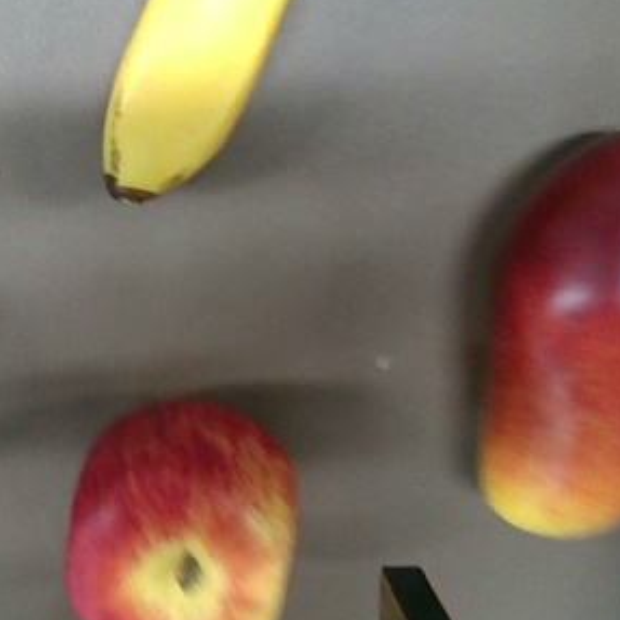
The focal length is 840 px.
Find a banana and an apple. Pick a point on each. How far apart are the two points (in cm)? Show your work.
Banana: at (195, 57), depth ≈ 20.6 cm
Apple: at (186, 500), depth ≈ 22.0 cm
Offset across the image ≈ 11.3 cm
Depth offset = 22.0 - 20.6 = 1.4 cm
Straight-line distance = √(offset across the image² + depth offset²) = √(11.3² + 1.4²) = 11.4 cm
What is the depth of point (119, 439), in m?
0.242
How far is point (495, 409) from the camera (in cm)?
24.1
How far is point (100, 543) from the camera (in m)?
0.222
